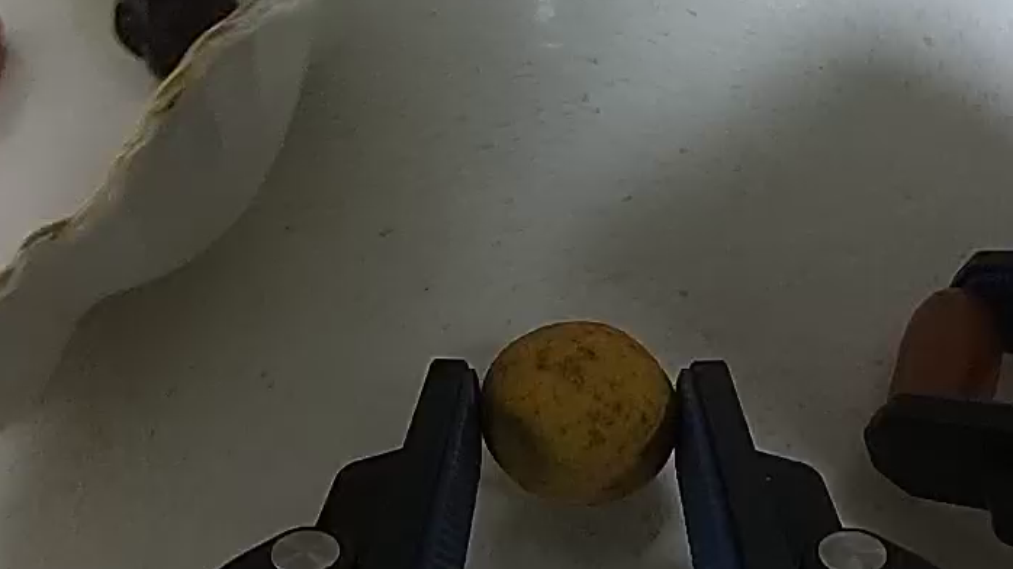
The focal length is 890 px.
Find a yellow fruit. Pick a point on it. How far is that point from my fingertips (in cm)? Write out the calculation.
Where the fingertips would meet: pixel (575, 390), depth: about 13.1 cm
Yellow fruit: pixel (573, 401), depth: about 11.2 cm
Forward = object depth - fingertip depth = 11.2 - 13.1 = -1.9 cm
Right of the fingertips: about 0.0 cm
Down from the fingertips: about -0.3 cm
Straight-line distance = sqrt(forward^2 + right^2 + down^2) = sqrt((-1.9)^2 + 0.0^2 + (-0.3)^2) = 1.9 cm
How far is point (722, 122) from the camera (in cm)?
18.3
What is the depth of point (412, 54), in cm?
20.1
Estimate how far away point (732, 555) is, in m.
0.08
